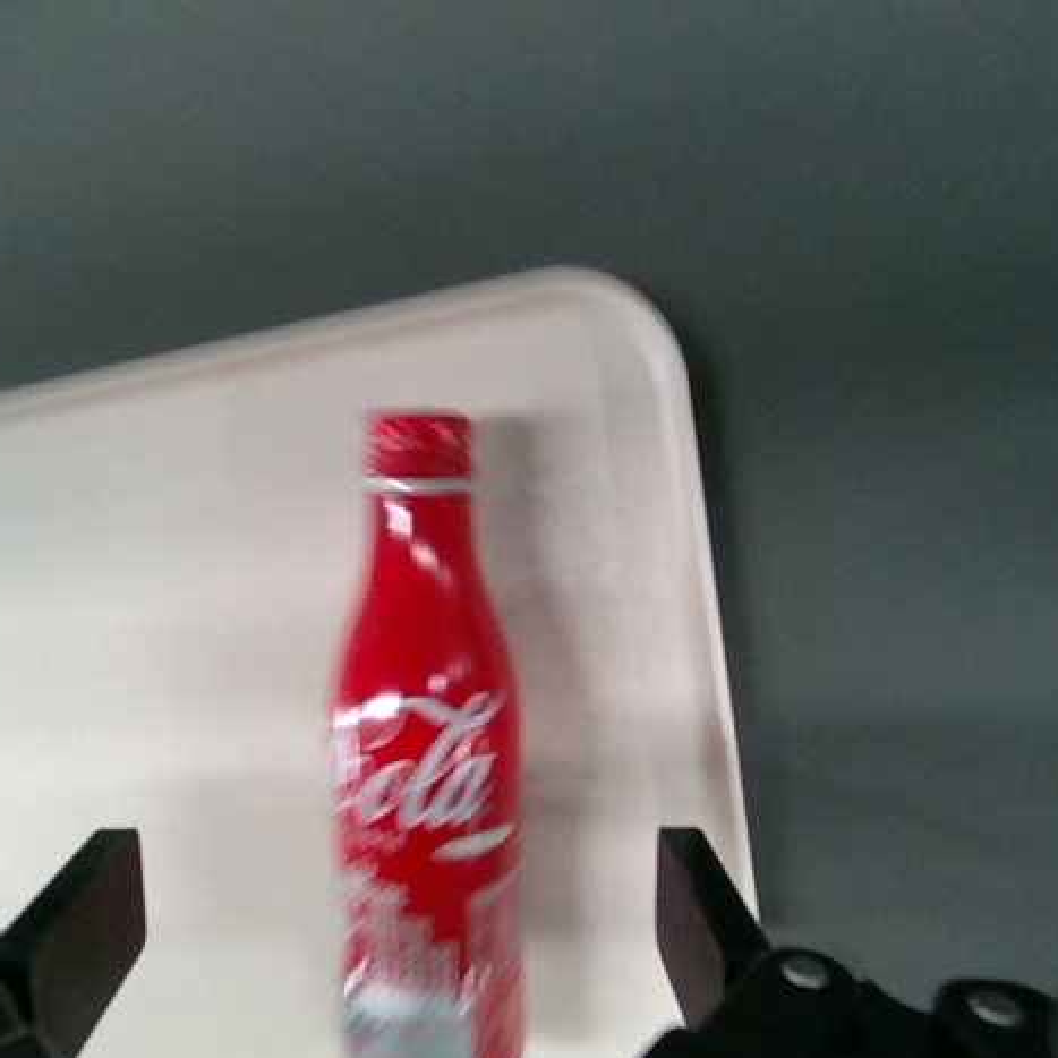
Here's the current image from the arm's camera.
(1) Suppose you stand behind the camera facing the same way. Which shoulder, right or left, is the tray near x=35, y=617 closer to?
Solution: left
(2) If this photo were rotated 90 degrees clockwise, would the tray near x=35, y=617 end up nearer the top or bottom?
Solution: top
